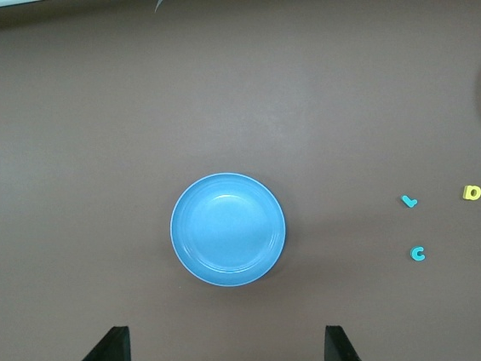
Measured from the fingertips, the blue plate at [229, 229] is 41.9 centimetres away.
